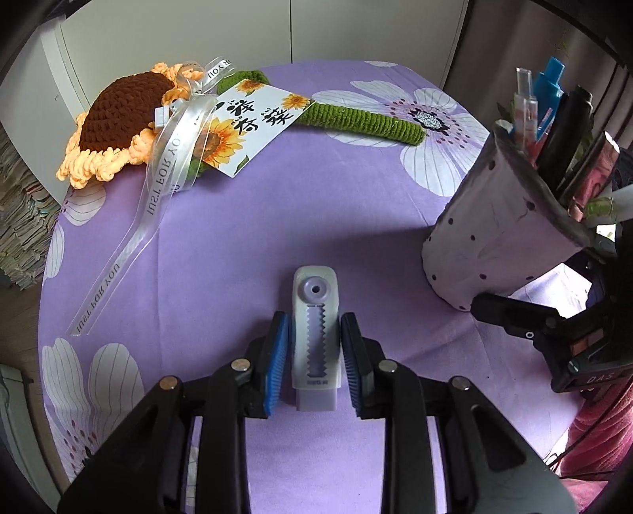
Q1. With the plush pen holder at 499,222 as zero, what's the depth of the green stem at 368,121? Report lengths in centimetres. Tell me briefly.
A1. Around 11.1 centimeters deeper.

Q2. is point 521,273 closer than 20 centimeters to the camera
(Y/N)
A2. Y

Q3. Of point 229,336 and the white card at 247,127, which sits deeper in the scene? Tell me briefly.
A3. The white card at 247,127 is further.

